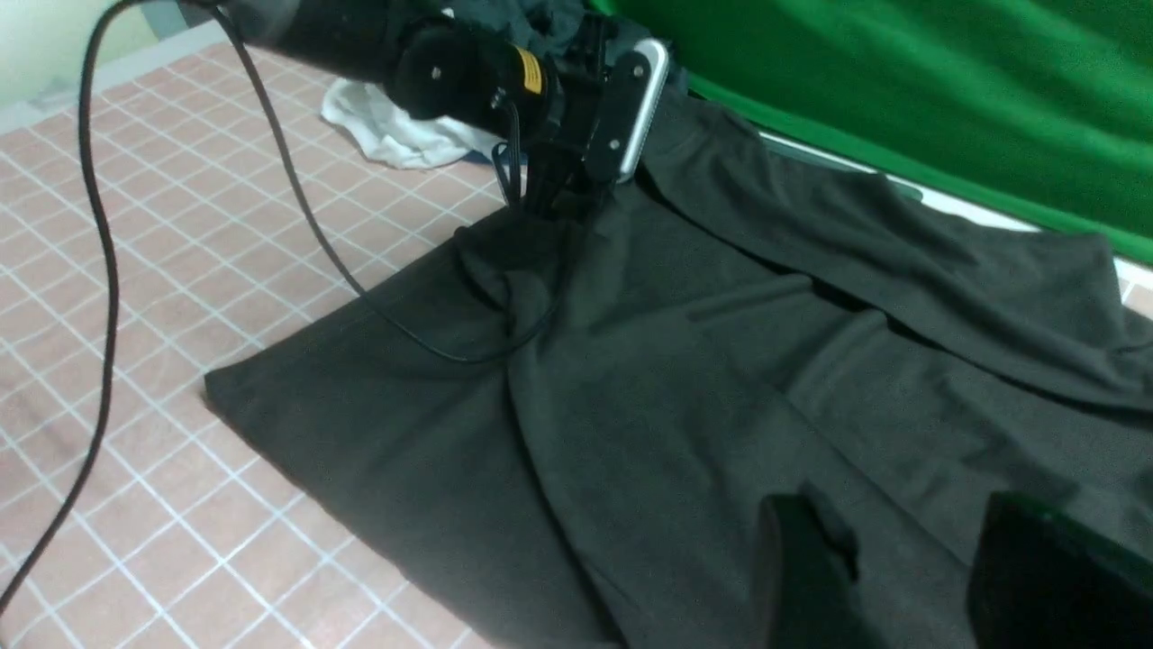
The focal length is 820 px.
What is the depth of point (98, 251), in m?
0.699
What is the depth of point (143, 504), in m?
0.516
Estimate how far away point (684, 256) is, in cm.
65.7
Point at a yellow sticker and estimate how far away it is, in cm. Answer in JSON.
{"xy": [534, 79], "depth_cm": 54.6}
